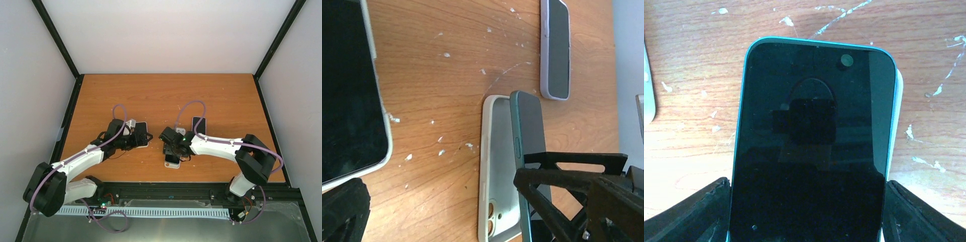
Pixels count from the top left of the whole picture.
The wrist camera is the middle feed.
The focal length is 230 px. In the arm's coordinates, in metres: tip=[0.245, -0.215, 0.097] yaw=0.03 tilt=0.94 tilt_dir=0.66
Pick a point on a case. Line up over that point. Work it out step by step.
Case: pixel (494, 166)
Going straight down, the gripper lands at: (386, 168)
Offset right in the image ≈ 0.121 m
Offset up in the image ≈ -0.016 m
Image right, in the arm's axes = (cos(yaw), sin(yaw)) = (cos(0.03), sin(0.03)) = (1.000, 0.030)
Image up, in the arm's axes = (-sin(yaw), cos(yaw)) = (-0.030, 1.000)
Move = offset right × image right + offset up × image up = 0.121 × (1.000, 0.030) + (-0.016) × (-0.030, 1.000) = (0.121, -0.012) m
Target = tip + move = (0.245, -0.215) + (0.121, -0.012) = (0.366, -0.227) m
Distance to move = √(0.121² + (-0.012)²) = 0.122 m
Already lined up (within 0.02 m)? 0.122 ≥ 0.02, so no
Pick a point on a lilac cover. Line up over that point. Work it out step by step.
Lilac cover: pixel (557, 47)
Going straight down, the gripper lands at: (386, 168)
Offset right in the image ≈ 0.255 m
Offset up in the image ≈ 0.137 m
Image right, in the arm's axes = (cos(yaw), sin(yaw)) = (cos(0.03), sin(0.03)) = (1.000, 0.030)
Image up, in the arm's axes = (-sin(yaw), cos(yaw)) = (-0.030, 1.000)
Move = offset right × image right + offset up × image up = 0.255 × (1.000, 0.030) + 0.137 × (-0.030, 1.000) = (0.251, 0.145) m
Target = tip + move = (0.245, -0.215) + (0.251, 0.145) = (0.496, -0.070) m
Distance to move = √(0.251² + 0.145²) = 0.290 m
Already lined up (within 0.02 m)? 0.290 ≥ 0.02, so no
